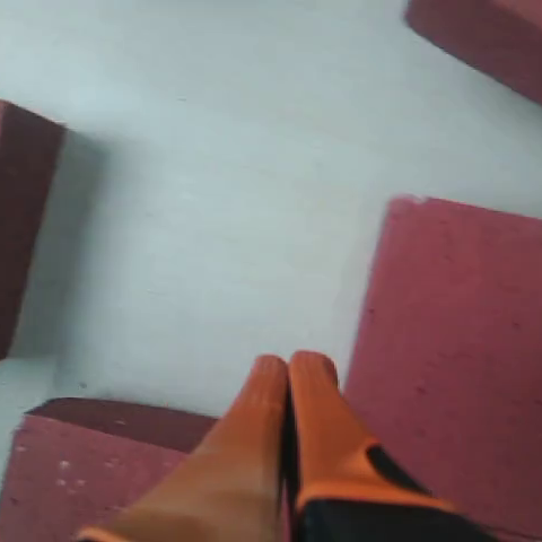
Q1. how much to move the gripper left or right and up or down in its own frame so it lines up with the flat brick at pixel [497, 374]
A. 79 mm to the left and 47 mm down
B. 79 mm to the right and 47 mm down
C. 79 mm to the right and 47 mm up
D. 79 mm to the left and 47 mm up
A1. B

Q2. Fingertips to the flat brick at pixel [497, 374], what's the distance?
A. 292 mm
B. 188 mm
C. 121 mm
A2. C

